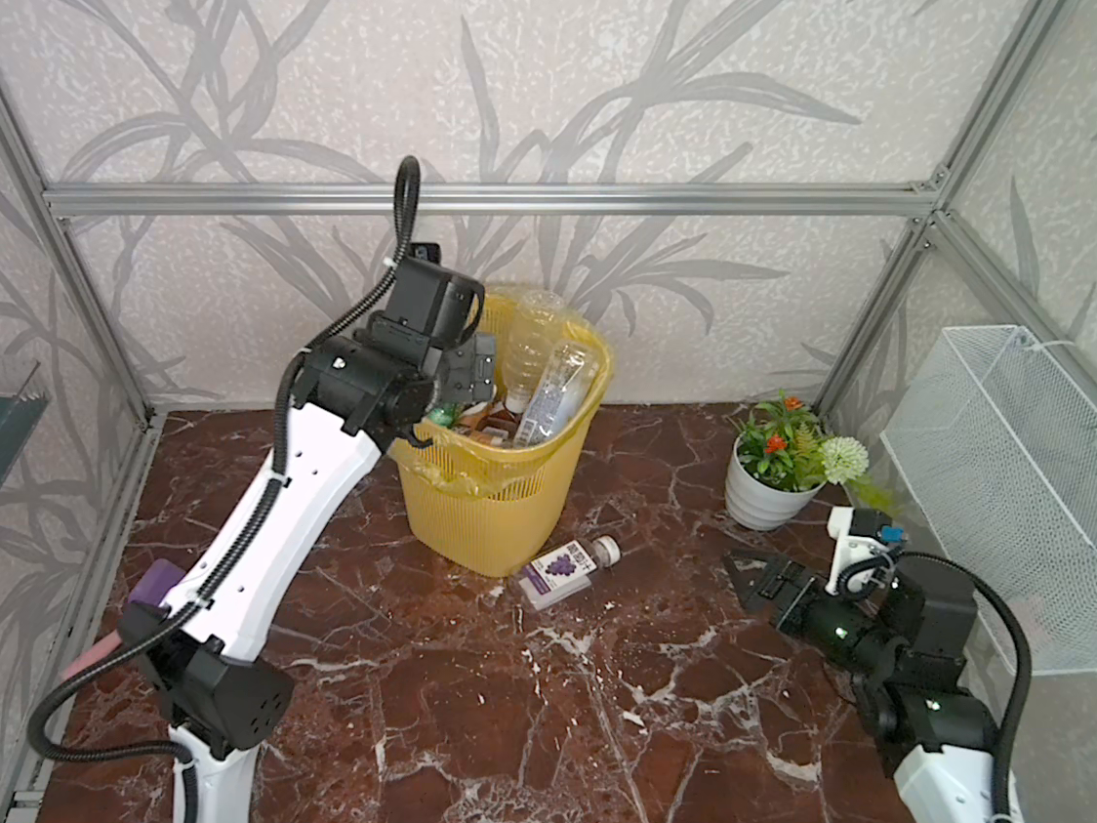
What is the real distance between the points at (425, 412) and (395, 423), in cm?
4.6
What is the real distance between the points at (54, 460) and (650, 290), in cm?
91.5
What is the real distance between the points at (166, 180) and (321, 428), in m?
0.641
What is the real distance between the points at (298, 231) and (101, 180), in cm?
25.9
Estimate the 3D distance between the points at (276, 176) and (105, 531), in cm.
60.5
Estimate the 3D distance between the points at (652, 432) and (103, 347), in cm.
88.9
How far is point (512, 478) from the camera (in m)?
0.819
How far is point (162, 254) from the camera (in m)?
1.042
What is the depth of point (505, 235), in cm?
103.1
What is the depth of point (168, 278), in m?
1.072
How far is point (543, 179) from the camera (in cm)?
96.4
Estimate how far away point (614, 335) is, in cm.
116.5
